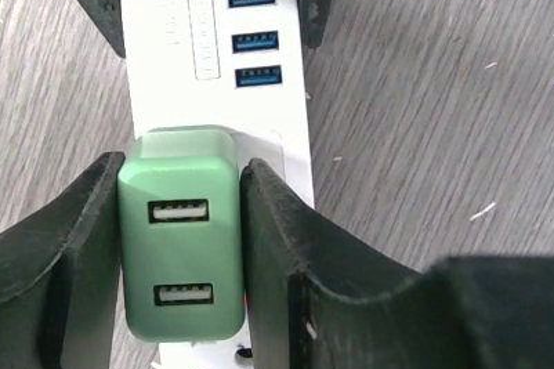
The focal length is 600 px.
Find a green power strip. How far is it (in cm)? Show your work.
Pixel: (180, 176)
Edge pixels: (121, 237), (240, 232)
Size in pixels = sqrt((240 - 121)**2 + (237 - 232)**2) = 119 px
True size ~ 2.4 cm
Depth = focal length * true size / size in pixels = 600 * 2.4 / 119 = 12.1 cm
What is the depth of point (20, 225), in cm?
9.6
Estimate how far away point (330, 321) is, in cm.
6.2
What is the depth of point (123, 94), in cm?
20.1
